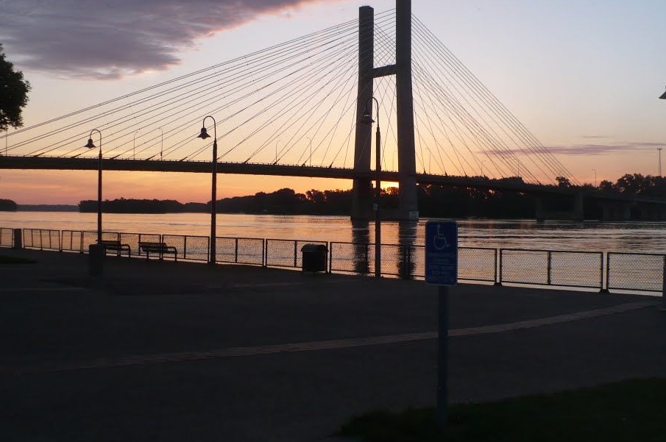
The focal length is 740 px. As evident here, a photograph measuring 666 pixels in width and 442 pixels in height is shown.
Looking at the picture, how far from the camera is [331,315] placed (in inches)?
560

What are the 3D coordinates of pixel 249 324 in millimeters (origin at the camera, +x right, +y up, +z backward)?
(-1470, -1820, -12942)

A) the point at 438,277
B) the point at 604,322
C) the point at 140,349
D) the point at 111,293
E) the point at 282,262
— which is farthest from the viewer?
the point at 282,262

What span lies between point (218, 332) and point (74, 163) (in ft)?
156

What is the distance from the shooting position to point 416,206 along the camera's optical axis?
7078cm

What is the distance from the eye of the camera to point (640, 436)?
608 cm

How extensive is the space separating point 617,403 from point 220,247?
4375 cm

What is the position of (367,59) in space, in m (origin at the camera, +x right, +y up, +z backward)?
(3.24, 15.07, -68.90)

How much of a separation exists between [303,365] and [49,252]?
29893mm

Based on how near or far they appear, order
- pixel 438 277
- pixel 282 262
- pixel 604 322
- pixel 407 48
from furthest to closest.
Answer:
pixel 407 48
pixel 282 262
pixel 604 322
pixel 438 277

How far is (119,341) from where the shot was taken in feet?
36.0

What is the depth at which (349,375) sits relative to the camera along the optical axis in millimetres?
8839

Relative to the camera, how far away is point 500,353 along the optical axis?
10366 millimetres

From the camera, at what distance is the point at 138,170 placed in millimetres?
60507

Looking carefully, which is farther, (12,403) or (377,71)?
(377,71)

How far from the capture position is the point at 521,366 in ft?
30.9

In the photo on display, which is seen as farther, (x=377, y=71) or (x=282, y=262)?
(x=377, y=71)

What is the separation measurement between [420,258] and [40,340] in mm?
37311

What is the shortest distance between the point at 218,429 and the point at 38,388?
8.42 feet

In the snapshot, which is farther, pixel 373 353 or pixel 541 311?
pixel 541 311

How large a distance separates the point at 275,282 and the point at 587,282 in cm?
1361

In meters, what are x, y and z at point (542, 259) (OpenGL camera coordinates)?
(11.91, -2.17, -41.53)

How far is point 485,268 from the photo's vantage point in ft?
116
